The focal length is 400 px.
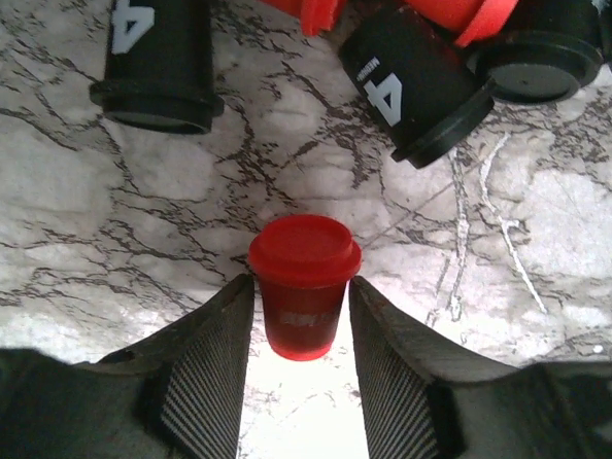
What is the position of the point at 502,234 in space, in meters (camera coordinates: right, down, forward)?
(0.077, 0.002, 0.158)

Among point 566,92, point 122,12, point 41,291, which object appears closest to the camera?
point 122,12

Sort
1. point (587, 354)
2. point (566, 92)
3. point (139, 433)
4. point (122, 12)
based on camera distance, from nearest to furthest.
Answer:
1. point (139, 433)
2. point (122, 12)
3. point (566, 92)
4. point (587, 354)

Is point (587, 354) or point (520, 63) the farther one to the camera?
point (587, 354)

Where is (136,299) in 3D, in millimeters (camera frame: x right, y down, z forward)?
(-63, 26, 150)

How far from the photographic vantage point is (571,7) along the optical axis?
0.109 meters

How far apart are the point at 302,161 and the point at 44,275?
10.2 centimetres

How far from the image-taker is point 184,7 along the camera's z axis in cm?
10.6

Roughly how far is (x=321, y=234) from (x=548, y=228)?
9.4cm

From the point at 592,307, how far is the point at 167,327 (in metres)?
0.174

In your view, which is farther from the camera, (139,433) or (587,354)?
(587,354)

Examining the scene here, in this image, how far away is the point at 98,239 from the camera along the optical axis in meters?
0.143

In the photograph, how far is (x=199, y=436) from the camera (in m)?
0.076

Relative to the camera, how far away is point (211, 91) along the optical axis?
0.116m

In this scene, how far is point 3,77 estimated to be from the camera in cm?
12.7

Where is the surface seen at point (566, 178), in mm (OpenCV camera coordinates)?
(100, -20, 154)

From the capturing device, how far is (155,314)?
15.2cm

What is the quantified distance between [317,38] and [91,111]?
3.08 inches

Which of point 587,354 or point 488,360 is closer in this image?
point 488,360

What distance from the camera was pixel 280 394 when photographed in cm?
16.7

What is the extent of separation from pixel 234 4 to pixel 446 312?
0.451ft

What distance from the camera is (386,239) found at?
0.504 ft
